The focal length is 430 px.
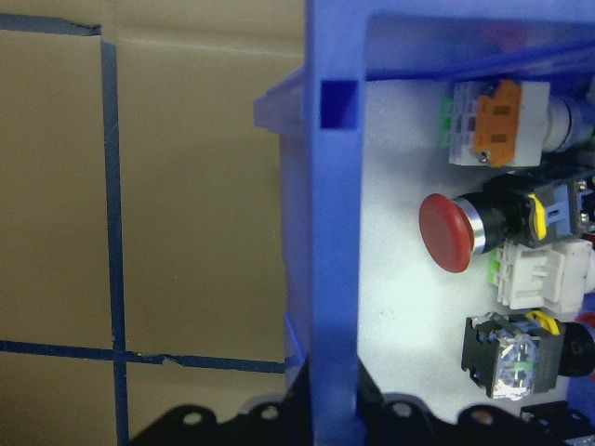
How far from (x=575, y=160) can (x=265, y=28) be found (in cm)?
19.8

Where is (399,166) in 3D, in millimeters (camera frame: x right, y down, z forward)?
(49, -28, 215)

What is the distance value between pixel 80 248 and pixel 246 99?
16.5cm

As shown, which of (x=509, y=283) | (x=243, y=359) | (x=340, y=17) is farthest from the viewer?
(x=243, y=359)

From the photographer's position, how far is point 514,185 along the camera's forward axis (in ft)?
0.656

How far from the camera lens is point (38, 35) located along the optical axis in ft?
0.922

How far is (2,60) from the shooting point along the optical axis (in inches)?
11.21

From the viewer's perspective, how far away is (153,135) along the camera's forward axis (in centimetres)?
29.7

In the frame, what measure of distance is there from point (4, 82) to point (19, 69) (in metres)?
0.015

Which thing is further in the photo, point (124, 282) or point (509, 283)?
point (124, 282)

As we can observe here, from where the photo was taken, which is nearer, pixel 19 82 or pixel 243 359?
pixel 19 82

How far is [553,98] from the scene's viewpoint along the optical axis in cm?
19.4

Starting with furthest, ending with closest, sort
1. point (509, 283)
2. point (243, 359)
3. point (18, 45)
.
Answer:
1. point (243, 359)
2. point (18, 45)
3. point (509, 283)

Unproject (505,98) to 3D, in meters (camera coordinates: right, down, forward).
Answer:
(0.087, -0.053, 0.184)

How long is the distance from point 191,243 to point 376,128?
0.560ft

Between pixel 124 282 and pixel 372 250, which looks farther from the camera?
pixel 124 282

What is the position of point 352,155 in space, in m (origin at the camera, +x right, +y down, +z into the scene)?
(0.010, -0.014, 0.087)

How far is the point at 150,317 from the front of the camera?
0.332m

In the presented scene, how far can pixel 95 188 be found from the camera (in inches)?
12.06

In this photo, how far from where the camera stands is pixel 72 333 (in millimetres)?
335

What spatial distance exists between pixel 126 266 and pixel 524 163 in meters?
0.270

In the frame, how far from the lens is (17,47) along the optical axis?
283mm

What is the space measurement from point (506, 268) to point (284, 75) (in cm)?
18.2
